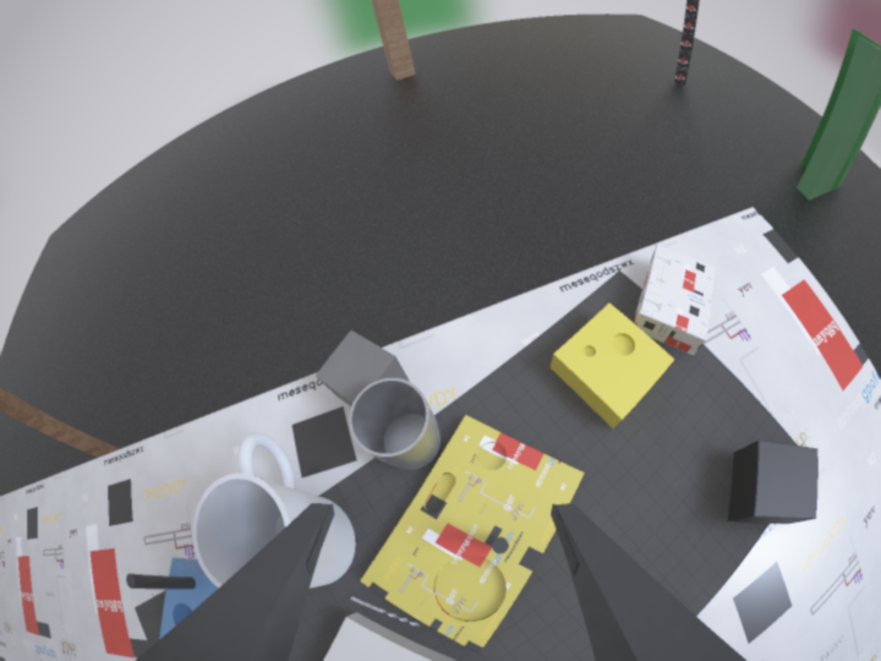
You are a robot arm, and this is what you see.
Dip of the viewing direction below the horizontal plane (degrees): 58°
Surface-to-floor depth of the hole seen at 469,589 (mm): 6mm
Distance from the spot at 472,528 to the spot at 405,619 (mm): 87mm
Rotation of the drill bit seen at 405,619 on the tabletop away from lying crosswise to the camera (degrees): 18°
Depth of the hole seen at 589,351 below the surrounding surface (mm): 4mm
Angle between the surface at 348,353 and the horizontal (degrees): 0°
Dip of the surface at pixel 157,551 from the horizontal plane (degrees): 0°
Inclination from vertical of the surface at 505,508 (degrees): 90°
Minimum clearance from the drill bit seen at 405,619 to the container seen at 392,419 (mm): 108mm
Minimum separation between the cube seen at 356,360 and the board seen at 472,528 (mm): 59mm
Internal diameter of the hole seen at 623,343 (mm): 20mm
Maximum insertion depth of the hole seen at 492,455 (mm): 4mm
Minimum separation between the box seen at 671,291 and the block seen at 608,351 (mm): 10mm
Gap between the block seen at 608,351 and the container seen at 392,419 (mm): 101mm
